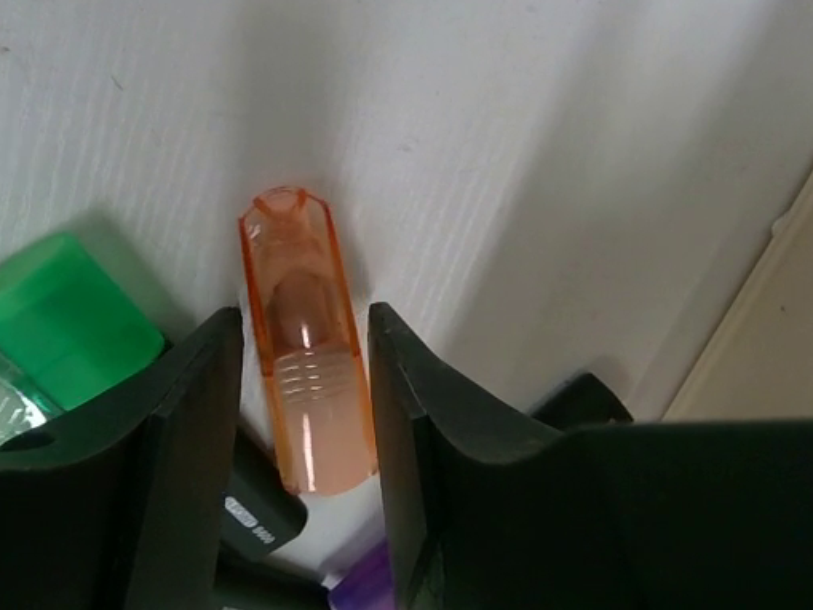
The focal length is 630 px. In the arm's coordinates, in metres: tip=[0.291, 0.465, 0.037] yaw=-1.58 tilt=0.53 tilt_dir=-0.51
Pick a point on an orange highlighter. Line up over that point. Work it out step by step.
Orange highlighter: pixel (301, 308)
Spot straight below the gripper: (305, 319)
Offset right in the picture: about -0.003 m
Offset up in the picture: about 0.009 m
Picture right, in the arm's axes = (cos(yaw), sin(yaw)) = (cos(-1.58), sin(-1.58)) = (-0.009, -1.000)
Picture up, in the arm's axes = (-sin(yaw), cos(yaw)) = (1.000, -0.009)
Move = offset right * picture right + offset up * picture up = -0.003 * (-0.009, -1.000) + 0.009 * (1.000, -0.009) = (0.009, 0.003) m
Target = tip + move = (0.291, 0.465) + (0.009, 0.003) = (0.300, 0.468) m
Length of the move = sqrt(0.009^2 + 0.003^2) = 0.009 m
Lined up to begin with (within 0.02 m)? 0.009 < 0.02, so yes
